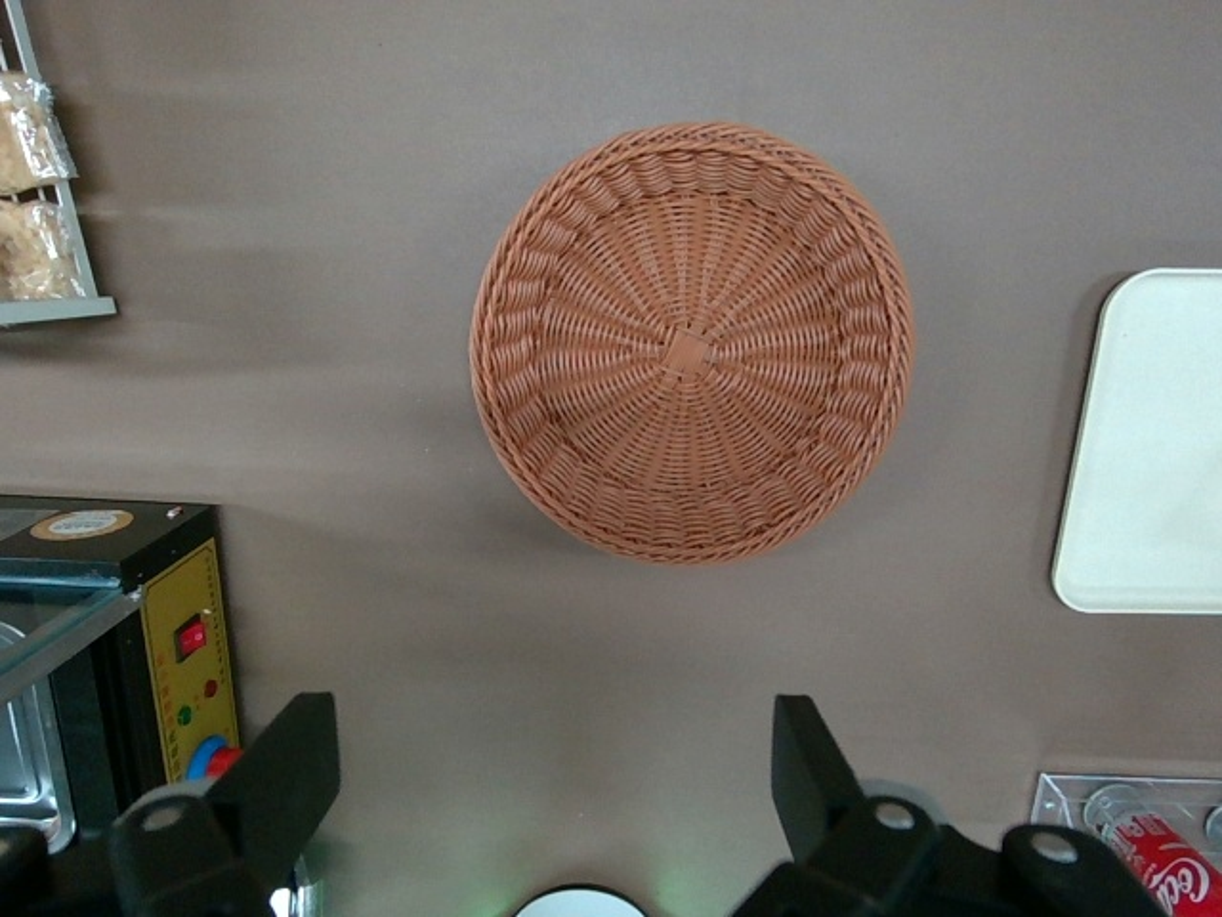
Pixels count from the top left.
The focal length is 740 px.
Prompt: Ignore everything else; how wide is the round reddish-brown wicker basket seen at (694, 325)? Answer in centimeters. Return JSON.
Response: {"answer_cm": 28.9}

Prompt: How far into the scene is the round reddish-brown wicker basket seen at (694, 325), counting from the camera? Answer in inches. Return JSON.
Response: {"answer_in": 20.6}

